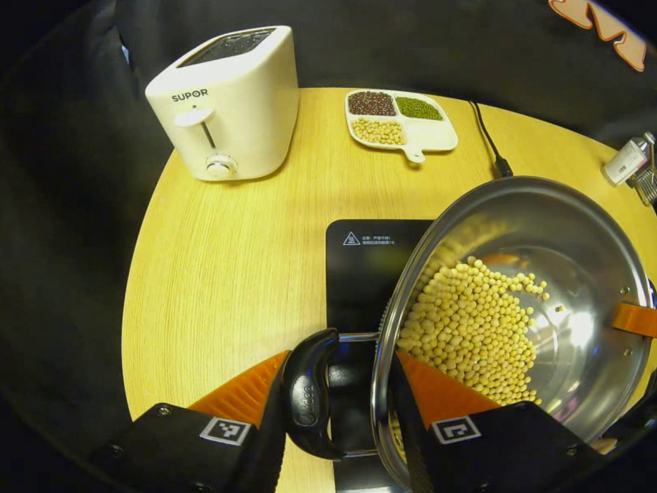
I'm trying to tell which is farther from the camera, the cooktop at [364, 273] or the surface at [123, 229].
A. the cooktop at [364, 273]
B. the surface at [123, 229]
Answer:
B.
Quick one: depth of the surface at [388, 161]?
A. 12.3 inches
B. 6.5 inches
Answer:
A.
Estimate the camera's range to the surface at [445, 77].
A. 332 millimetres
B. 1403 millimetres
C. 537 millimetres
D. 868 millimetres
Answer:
A.
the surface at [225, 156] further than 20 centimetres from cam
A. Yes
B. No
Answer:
A.
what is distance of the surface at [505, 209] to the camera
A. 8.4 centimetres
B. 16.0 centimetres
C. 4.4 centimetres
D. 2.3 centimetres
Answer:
B.
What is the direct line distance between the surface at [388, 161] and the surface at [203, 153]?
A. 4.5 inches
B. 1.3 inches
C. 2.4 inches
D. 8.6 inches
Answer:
D.
